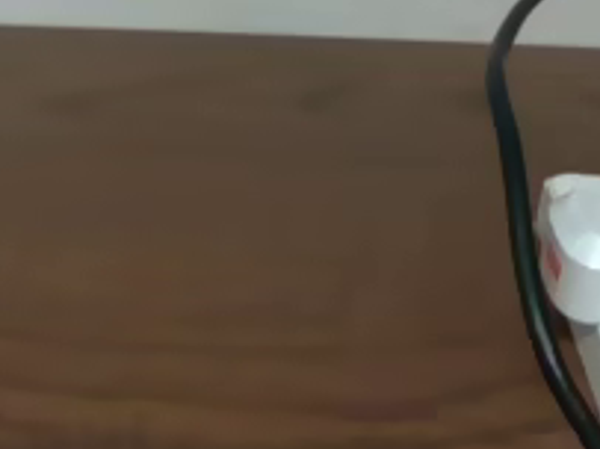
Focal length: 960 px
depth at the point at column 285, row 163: 47.4 cm
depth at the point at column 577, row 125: 50.9 cm
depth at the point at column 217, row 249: 41.3 cm
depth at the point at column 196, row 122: 50.9 cm
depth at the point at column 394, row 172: 46.6 cm
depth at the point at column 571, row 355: 35.6 cm
